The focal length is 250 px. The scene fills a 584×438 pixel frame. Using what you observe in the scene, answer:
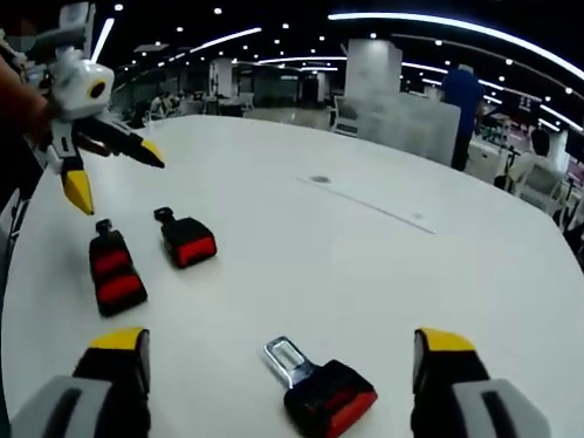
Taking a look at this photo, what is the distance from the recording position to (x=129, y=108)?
5040 mm

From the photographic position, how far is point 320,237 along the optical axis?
0.327m

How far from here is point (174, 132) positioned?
0.986m

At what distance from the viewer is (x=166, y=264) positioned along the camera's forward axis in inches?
9.88

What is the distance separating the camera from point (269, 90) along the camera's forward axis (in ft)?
18.728

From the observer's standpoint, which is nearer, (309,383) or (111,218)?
(309,383)

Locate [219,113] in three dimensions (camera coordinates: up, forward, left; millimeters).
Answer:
(2441, 5137, 1617)

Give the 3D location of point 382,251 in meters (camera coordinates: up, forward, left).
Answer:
(-0.041, 0.309, -0.119)

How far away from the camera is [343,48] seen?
471.4 centimetres

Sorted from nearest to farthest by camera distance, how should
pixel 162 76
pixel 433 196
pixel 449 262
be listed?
pixel 449 262
pixel 433 196
pixel 162 76

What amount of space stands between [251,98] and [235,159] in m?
5.684

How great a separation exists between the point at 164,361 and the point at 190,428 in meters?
0.060

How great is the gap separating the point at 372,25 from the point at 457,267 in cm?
545.3

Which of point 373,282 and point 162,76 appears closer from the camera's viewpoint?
point 373,282

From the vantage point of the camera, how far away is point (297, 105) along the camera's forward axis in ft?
18.892

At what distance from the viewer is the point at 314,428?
109 millimetres

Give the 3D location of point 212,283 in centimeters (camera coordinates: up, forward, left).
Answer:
(-6.6, 23.5, 8.0)

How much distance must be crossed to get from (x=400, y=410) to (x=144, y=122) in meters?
1.658

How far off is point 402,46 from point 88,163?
241.31 inches

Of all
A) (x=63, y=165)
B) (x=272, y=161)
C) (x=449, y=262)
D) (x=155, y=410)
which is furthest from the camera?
(x=272, y=161)

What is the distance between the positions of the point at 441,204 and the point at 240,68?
650.2 cm

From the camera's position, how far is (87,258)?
0.234m
